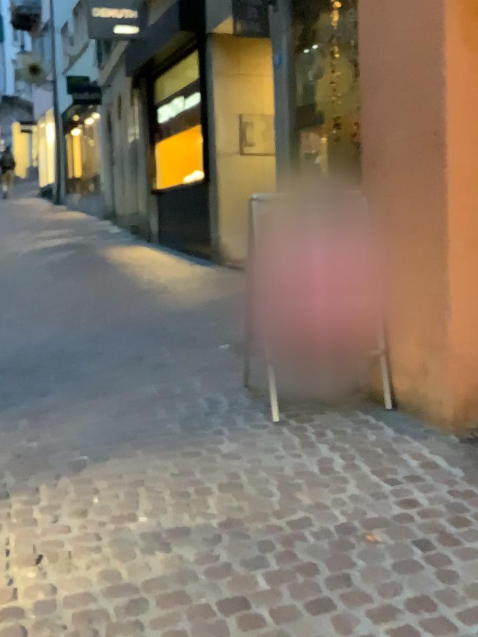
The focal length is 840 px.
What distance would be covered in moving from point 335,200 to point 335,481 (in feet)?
5.26

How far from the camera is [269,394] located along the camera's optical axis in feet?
13.9

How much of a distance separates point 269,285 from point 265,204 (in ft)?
1.42

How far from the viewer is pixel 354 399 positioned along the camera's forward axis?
4.45m

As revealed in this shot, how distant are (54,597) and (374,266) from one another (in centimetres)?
235

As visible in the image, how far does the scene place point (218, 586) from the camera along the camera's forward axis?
2.63 meters

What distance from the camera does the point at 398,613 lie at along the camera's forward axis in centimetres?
244

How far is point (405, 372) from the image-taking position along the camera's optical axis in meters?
4.13

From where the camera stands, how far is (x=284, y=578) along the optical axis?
266 cm

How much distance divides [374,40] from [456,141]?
0.77 m

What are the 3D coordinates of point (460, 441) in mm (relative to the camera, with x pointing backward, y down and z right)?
(-3777, 556, 997)

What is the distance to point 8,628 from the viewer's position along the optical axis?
8.10 ft

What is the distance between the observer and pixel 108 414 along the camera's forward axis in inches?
170

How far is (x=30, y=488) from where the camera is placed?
11.3 feet

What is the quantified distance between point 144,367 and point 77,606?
2567mm

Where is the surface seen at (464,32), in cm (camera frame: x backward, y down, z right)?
(-374, -133, 104)

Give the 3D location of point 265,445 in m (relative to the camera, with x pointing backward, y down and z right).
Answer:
(-3.83, 0.57, 0.12)
